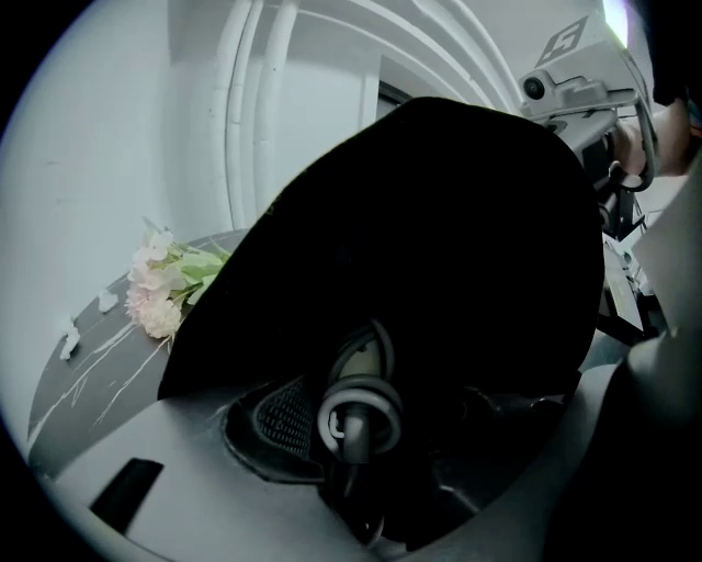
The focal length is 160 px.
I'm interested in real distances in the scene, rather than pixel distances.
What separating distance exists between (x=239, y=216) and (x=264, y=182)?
172 millimetres

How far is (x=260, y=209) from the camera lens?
0.601m

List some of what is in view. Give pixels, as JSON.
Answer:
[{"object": "hair dryer", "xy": [359, 384]}]

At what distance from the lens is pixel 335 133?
716 mm

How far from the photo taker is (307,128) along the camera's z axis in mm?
642

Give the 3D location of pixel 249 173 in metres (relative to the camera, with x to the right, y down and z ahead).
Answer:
(-0.412, -0.419, 0.520)

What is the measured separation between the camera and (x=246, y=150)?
46.7cm

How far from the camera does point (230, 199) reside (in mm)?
521

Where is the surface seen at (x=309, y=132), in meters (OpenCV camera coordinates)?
(-0.227, -0.749, 0.656)

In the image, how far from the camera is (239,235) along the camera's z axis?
0.392 meters

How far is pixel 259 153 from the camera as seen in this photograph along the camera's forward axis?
1.599ft

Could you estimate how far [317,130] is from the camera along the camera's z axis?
664 mm

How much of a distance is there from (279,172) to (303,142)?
23.4 cm
